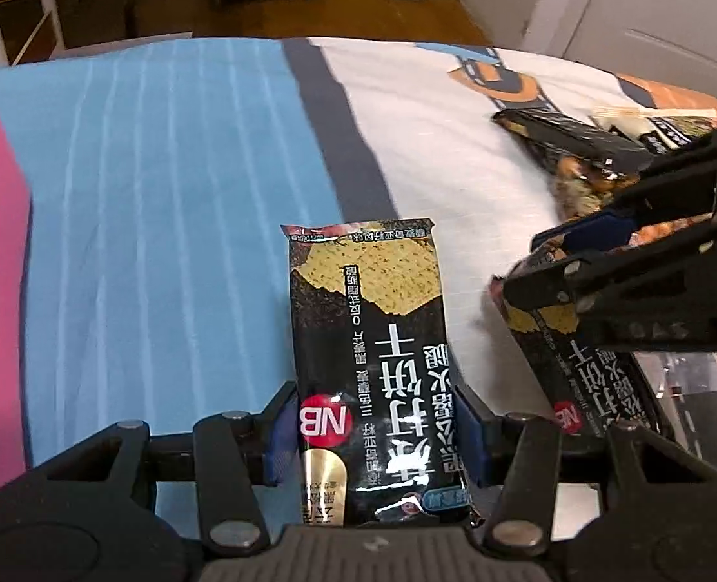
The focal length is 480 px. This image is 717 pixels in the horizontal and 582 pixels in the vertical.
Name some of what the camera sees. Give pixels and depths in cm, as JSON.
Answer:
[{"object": "blue bedspread", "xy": [161, 194], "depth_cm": 26.7}, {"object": "shiny black cracker packet", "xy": [374, 361], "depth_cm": 14.7}]

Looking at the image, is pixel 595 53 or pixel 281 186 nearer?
pixel 281 186

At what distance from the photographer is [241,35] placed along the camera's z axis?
3.729 ft

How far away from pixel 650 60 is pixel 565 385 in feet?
4.860

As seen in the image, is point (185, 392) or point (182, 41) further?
point (182, 41)

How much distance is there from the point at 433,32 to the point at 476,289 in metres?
1.299

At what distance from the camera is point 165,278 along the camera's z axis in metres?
0.239

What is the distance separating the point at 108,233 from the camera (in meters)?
0.248

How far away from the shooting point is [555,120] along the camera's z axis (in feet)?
1.032

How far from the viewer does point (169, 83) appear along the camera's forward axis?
1.058 ft

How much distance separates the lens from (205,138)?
0.295 m

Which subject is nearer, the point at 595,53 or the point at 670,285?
the point at 670,285

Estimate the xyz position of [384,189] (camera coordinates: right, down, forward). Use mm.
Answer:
(16, -62, 291)

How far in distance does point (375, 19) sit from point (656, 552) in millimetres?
1490

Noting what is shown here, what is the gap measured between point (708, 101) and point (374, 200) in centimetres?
51.3

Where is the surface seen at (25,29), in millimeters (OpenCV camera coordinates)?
(-1001, -766, 1015)

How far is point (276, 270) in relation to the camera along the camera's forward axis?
25.2 cm

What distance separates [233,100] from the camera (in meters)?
0.320
